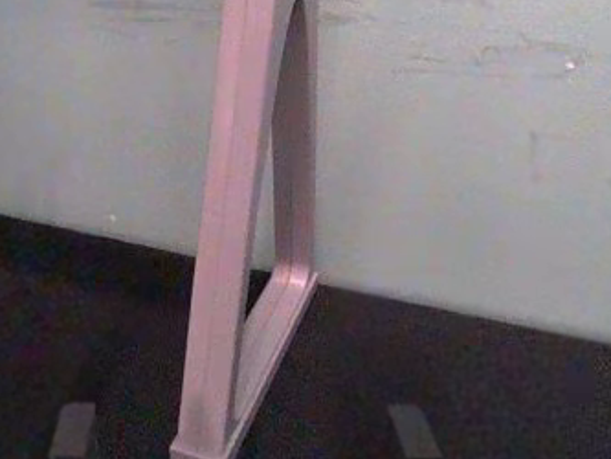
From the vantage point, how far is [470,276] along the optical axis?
445 millimetres

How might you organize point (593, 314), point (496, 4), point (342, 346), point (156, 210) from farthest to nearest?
point (156, 210) > point (593, 314) > point (342, 346) > point (496, 4)

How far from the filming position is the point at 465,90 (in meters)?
0.398

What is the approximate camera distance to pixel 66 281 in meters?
0.435

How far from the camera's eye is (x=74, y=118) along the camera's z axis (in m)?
0.460

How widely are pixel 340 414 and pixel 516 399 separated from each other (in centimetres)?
9.0

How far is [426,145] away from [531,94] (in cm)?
6.0

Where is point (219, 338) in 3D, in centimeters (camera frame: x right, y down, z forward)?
(-3.6, 4.4, 29.6)

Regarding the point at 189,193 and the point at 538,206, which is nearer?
the point at 538,206

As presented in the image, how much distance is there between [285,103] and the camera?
352 millimetres

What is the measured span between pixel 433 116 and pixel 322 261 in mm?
115

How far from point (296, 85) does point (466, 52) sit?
10.5 centimetres

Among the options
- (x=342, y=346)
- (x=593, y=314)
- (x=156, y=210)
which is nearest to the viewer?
(x=342, y=346)

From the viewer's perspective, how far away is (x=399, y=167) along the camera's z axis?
1.392ft

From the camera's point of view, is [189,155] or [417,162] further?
[189,155]

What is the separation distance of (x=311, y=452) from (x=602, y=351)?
186 mm

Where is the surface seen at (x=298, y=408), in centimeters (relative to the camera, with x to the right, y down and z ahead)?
(-0.4, 8.7, 35.8)

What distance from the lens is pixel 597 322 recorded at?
43.7cm

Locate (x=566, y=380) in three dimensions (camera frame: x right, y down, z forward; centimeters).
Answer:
(13.3, 7.8, 39.7)

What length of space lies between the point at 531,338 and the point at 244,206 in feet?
0.722

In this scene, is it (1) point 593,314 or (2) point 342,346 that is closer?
(2) point 342,346

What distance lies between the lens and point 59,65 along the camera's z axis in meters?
0.445

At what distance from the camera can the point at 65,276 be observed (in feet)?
1.446
